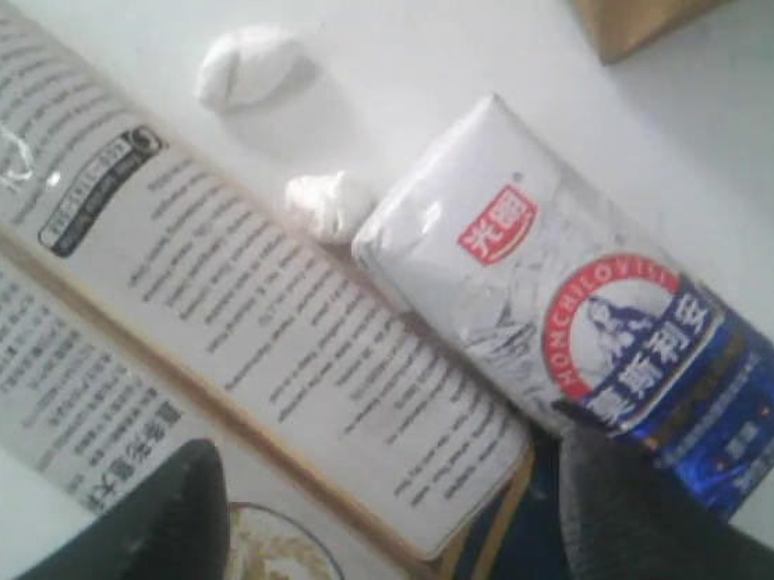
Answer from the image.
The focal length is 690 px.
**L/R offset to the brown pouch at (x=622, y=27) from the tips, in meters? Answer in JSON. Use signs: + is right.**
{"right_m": 0.060}

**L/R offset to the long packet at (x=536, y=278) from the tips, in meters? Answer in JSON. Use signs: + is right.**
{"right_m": 0.031}

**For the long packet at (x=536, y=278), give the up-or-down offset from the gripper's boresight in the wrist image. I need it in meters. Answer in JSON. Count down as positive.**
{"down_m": -0.030}

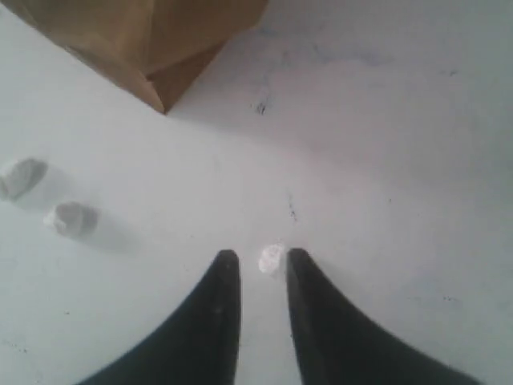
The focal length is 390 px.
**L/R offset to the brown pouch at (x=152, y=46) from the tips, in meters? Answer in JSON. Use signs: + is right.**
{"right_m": -0.049}

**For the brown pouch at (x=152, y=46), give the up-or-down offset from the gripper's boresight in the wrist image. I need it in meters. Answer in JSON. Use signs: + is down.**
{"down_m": -0.065}

